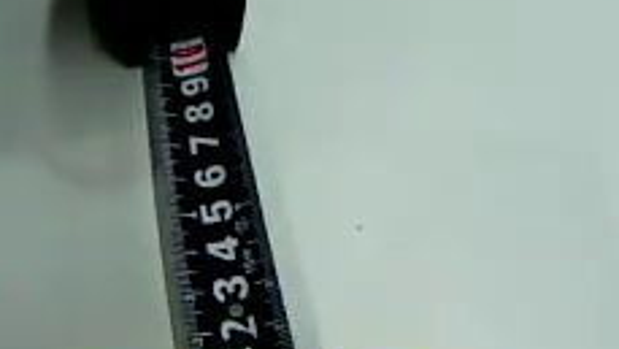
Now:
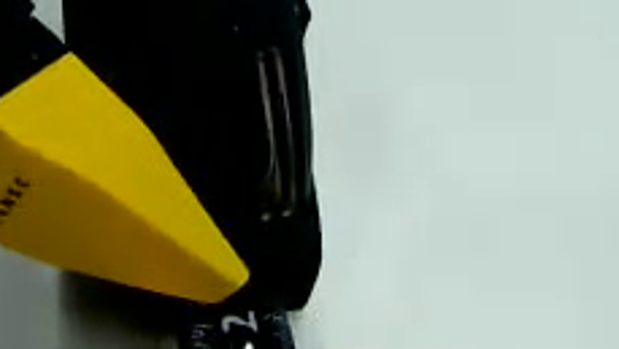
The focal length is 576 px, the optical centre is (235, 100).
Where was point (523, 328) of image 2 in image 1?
[431, 86]
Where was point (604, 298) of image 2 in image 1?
[504, 75]
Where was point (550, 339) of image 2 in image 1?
[455, 97]
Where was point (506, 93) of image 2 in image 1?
out of view
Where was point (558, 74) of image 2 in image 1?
out of view
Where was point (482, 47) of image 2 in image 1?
out of view
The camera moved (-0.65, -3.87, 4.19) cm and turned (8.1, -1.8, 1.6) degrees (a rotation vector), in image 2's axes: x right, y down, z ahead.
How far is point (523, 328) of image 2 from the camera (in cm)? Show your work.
Same point in image 1: (431, 86)
Lens distortion: too large to triangulate
Depth by eye ≈ 12.1 cm
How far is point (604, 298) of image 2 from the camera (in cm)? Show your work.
Same point in image 1: (504, 75)
Lens distortion: too large to triangulate
Depth by eye ≈ 12.2 cm
